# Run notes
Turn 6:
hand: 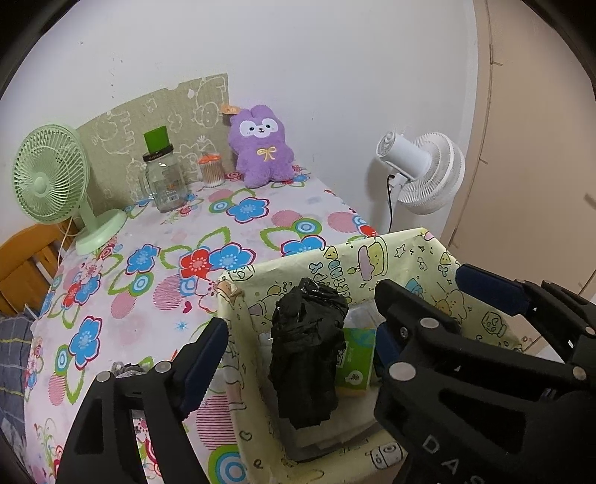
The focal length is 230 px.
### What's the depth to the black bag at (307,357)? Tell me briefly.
12.9 centimeters from the camera.

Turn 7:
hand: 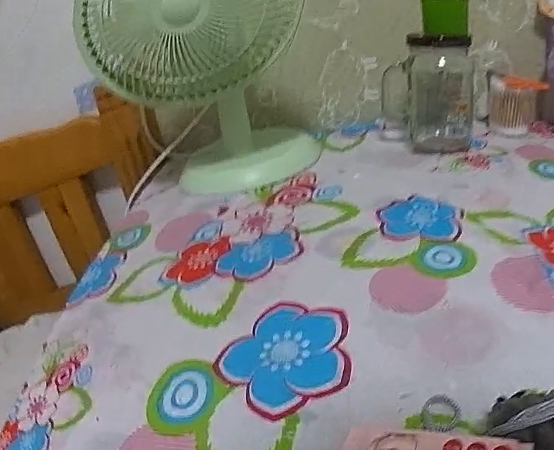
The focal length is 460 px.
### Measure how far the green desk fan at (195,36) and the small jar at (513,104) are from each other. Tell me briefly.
Around 38.4 centimeters.

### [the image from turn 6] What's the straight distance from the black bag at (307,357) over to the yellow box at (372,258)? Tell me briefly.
About 10.7 centimeters, straight-line.

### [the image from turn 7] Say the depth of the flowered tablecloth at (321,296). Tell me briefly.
Close to 30.7 centimeters.

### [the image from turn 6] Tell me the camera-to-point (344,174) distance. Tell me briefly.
72.8 centimeters, roughly.

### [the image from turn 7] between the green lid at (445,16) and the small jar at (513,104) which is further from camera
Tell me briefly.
My answer is the small jar.

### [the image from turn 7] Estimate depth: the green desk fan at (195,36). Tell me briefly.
38.0 centimeters or so.

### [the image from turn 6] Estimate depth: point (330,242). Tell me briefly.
I'd estimate 33.9 centimeters.

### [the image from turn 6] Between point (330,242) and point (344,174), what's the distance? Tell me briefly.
That's roughly 48.2 centimeters.

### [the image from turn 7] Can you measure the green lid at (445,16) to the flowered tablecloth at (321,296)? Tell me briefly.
Roughly 33.4 centimeters.

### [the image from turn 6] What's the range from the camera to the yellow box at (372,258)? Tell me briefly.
The depth is 19.4 centimeters.

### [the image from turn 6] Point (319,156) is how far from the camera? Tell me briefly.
Somewhere near 65.7 centimeters.

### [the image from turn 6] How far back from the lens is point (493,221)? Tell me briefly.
It's 77.3 centimeters away.

